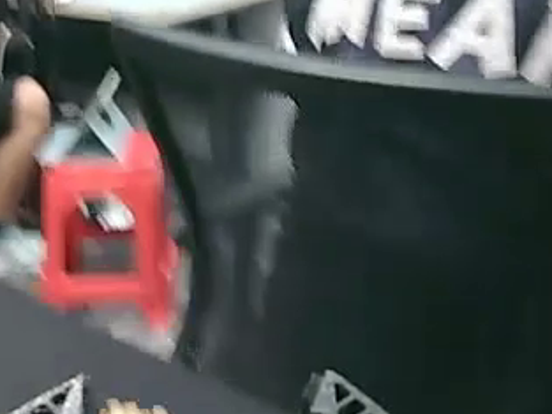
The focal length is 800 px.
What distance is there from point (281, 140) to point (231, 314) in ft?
0.657

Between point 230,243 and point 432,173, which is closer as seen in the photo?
point 432,173

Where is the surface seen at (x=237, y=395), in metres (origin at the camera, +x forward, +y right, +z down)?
(0.529, -0.025, 0.126)

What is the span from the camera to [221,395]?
1.734ft

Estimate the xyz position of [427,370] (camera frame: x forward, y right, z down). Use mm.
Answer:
(635, 116, 127)

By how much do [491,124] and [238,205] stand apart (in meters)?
0.246

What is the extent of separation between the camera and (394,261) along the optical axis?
614 millimetres

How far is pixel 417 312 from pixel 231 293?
0.647ft

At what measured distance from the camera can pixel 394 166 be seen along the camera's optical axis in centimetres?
58.4

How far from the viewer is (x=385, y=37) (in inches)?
25.50

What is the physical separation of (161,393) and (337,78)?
24.9 cm

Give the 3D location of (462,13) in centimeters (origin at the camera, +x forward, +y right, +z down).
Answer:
(60.8, 13.0, -13.7)

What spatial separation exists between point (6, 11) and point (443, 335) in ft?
5.277

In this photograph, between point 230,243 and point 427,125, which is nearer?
point 427,125

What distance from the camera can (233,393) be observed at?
1.741ft

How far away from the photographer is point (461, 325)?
1.984 ft

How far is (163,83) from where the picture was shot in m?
0.714

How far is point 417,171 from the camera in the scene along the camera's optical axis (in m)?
0.575

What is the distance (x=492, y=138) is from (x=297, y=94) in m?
0.144

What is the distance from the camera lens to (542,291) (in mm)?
571

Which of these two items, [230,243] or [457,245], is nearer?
[457,245]
